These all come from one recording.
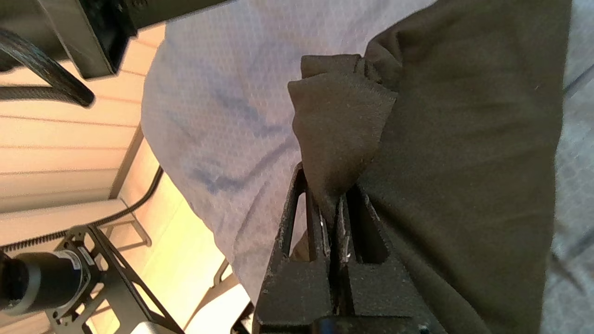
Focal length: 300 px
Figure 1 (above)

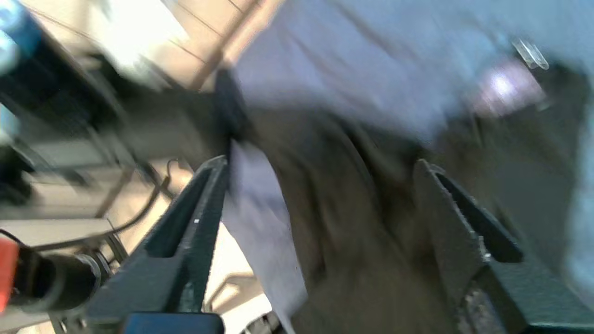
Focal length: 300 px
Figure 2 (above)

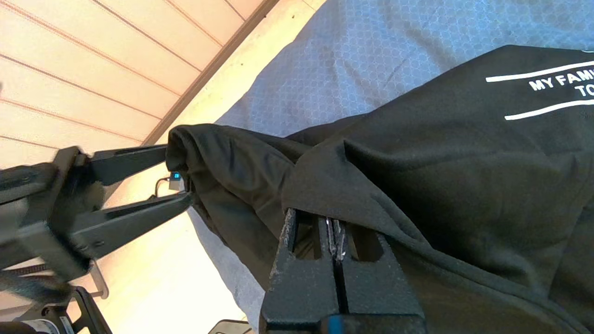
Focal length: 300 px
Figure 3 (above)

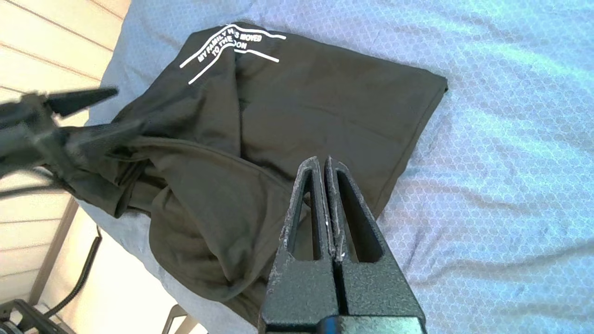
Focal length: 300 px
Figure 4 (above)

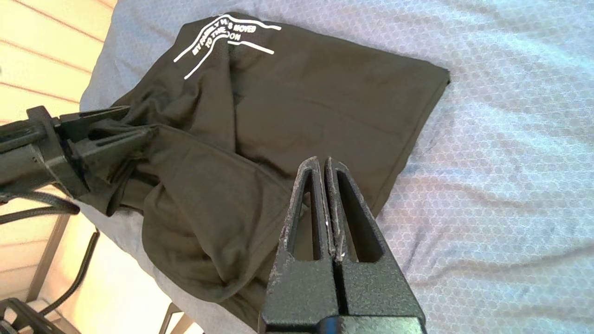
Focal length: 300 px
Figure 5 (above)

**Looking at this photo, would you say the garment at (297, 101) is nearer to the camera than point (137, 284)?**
yes

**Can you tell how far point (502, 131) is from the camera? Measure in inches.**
about 10.1 in

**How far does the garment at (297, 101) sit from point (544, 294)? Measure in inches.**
about 10.8 in

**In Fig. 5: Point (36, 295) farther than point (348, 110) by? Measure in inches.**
about 42.5 in

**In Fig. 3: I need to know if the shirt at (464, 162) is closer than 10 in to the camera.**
yes

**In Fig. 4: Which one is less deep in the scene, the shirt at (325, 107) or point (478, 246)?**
point (478, 246)

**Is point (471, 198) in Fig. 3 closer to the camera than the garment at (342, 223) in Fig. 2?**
yes

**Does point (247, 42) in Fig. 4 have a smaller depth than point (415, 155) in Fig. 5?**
no

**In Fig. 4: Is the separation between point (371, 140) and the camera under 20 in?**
yes

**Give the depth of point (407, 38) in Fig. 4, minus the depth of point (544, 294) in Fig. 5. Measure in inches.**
2.5 in

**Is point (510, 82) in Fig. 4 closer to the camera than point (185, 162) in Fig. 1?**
yes

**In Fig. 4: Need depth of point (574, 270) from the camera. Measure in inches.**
about 9.4 in

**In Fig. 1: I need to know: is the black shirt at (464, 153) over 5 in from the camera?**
yes

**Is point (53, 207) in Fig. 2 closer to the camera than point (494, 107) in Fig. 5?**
no

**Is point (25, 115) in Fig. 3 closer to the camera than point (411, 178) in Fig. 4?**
no

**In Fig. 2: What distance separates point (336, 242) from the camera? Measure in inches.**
about 11.8 in

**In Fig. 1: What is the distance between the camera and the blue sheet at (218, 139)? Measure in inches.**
about 12.0 in

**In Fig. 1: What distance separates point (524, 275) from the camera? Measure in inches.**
about 6.0 in

